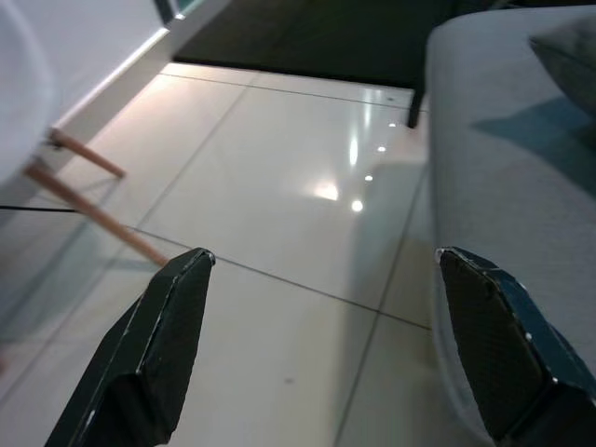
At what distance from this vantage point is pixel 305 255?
2.668ft

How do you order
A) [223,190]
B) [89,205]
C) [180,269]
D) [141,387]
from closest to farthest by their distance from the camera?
[141,387], [180,269], [89,205], [223,190]

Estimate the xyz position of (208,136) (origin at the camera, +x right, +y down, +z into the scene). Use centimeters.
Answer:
(-26.1, -23.1, 106.4)

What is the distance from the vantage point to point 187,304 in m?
0.088

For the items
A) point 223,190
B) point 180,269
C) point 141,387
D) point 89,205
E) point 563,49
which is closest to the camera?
point 141,387

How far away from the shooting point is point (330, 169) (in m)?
0.937

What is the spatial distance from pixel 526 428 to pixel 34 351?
3.083ft

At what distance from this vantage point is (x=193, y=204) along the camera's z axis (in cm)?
91.3

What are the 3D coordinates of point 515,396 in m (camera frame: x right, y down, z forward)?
(0.040, 0.034, 0.072)

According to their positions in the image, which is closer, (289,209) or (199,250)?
(199,250)

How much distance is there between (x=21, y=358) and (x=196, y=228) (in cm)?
43.1

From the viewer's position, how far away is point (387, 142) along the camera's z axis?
0.966 metres

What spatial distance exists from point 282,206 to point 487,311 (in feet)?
2.654

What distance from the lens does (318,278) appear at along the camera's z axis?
78.2 cm

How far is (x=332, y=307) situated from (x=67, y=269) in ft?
1.970

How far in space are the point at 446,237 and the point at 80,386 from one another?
1.115ft

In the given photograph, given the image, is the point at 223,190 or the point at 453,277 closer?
the point at 453,277

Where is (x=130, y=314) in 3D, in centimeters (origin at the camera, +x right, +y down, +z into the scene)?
(-3.6, 2.0, 8.0)

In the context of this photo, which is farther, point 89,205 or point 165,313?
point 89,205

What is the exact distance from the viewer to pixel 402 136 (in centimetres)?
97.4

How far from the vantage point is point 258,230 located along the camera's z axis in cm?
85.5

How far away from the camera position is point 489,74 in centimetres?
45.1

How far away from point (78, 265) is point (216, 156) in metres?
0.415
